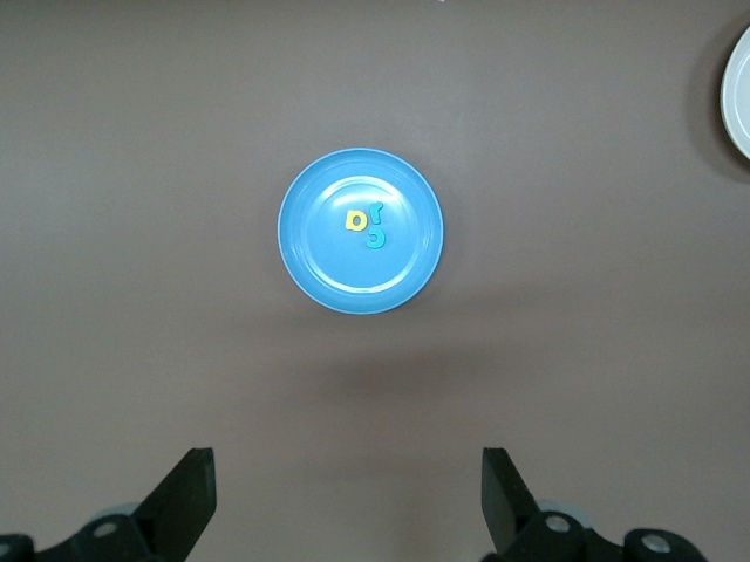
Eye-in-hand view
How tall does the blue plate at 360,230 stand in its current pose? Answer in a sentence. In this pose, the height of the blue plate at 360,230 is 2.0 centimeters.
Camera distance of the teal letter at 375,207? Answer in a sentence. In camera coordinates, the teal letter at 375,207 has a depth of 55.5 centimeters.
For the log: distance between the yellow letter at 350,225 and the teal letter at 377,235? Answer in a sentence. The distance separating the yellow letter at 350,225 and the teal letter at 377,235 is roughly 3.6 centimeters.
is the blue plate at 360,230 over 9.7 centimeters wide Yes
